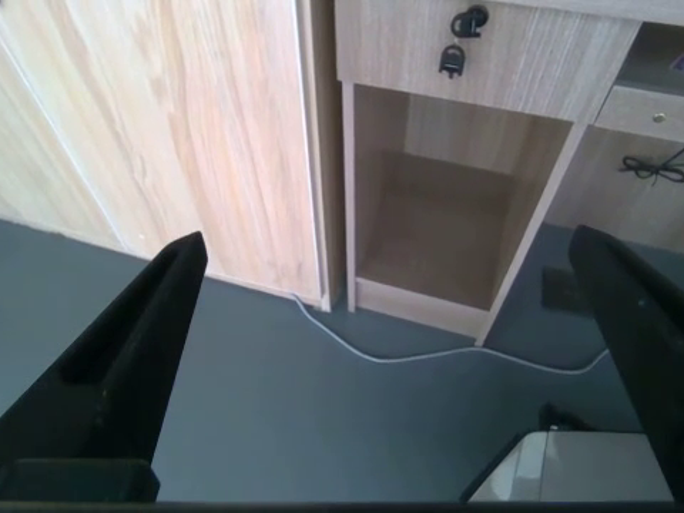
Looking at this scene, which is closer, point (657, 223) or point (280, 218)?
point (280, 218)

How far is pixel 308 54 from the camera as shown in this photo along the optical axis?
48.5cm

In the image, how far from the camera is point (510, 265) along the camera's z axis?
691 mm

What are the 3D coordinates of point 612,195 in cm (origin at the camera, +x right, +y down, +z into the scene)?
(58.0, -13.0, 99.8)

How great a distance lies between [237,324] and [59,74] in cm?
48.9

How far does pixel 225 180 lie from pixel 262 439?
41.5 cm

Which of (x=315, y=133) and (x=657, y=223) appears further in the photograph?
(x=657, y=223)

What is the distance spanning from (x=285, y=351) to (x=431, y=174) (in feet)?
1.542

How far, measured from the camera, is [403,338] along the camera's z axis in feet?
2.833

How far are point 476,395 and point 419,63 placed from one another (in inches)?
22.31

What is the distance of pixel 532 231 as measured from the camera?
2.064 feet

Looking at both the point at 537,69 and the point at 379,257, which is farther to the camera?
the point at 379,257

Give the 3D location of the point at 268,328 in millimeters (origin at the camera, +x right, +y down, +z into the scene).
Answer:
(-138, 135, 871)

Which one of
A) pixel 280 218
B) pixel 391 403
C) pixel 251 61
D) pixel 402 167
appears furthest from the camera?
pixel 402 167

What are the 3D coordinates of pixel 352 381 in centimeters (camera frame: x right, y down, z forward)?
(1.8, 21.8, 81.1)

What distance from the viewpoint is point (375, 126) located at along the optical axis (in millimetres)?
652

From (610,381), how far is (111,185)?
2.994 ft

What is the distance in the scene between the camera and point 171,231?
2.575 ft

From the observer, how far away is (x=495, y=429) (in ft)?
2.512

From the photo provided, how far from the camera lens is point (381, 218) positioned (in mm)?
896

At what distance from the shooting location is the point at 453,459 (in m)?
0.736

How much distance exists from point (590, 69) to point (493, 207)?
19.56 inches

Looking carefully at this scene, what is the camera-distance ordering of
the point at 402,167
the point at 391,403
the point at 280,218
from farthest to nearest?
the point at 402,167 > the point at 391,403 > the point at 280,218
